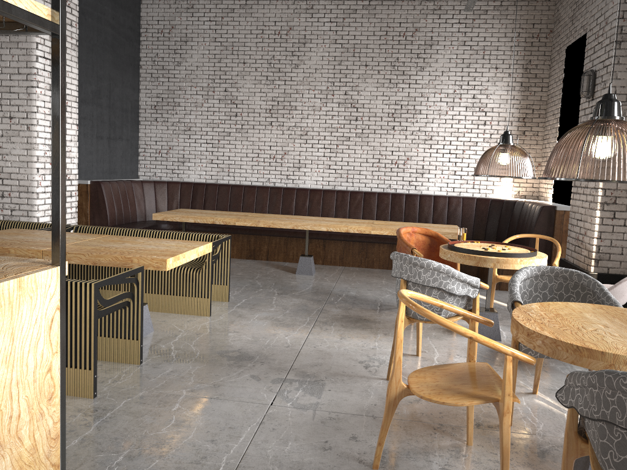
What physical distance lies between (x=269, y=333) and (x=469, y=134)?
216 inches

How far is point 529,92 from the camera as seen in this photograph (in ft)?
28.1

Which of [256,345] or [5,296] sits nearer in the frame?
[5,296]

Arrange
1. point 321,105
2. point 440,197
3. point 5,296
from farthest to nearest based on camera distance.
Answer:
point 321,105 → point 440,197 → point 5,296

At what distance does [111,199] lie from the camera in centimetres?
791

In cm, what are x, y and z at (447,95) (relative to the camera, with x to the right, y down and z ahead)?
(216, -207, 878)

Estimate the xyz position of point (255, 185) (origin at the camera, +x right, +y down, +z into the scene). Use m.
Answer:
(-0.95, -0.63, 8.96)

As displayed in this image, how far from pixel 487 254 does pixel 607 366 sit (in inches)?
97.0

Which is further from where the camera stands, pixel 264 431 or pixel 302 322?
pixel 302 322

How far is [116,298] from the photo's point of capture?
3653mm

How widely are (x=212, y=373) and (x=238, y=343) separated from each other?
26.6 inches

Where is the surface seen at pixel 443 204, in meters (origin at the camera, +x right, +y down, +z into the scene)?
(2.03, -0.31, 8.47)

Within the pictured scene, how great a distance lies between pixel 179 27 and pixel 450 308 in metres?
8.07

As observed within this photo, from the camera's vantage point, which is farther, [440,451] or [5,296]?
[440,451]

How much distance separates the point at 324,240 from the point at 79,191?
362cm

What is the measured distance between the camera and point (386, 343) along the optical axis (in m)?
4.69

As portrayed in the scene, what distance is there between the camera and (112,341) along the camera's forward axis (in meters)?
3.94

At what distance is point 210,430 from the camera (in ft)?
9.88

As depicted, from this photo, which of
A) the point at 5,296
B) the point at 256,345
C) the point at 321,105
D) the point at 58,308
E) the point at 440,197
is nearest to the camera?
the point at 5,296

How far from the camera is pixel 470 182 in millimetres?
8839

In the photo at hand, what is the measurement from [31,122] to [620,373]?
617cm

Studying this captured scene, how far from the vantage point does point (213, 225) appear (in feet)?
28.0

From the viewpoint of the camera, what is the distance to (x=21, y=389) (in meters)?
1.98
